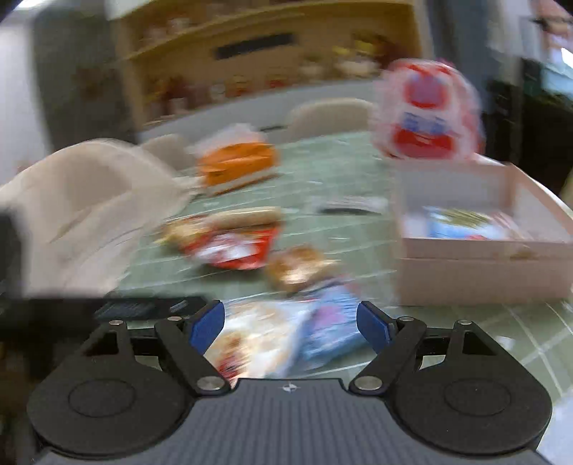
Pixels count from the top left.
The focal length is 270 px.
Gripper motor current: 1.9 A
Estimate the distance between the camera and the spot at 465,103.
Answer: About 35.3 cm
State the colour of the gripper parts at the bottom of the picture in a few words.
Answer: Black or very dark grey
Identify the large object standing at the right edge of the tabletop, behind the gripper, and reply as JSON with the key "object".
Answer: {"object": "box"}
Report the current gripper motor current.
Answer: The gripper motor current is 1.9 A.
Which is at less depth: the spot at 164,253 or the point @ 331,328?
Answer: The point @ 331,328
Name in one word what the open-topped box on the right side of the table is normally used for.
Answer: Storage
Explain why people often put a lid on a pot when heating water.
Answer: A lid keeps the heat in, so the water boils sooner.
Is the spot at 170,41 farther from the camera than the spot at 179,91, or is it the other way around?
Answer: The spot at 179,91
